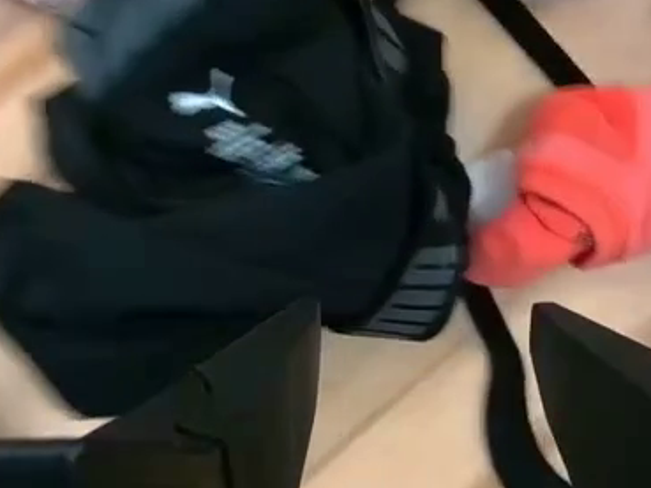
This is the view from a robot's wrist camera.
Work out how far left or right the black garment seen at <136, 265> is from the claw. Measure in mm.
81 mm to the left
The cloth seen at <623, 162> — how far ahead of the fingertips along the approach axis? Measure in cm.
11.2 cm
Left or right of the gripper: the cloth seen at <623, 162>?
right
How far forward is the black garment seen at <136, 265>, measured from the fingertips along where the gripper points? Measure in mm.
58 mm
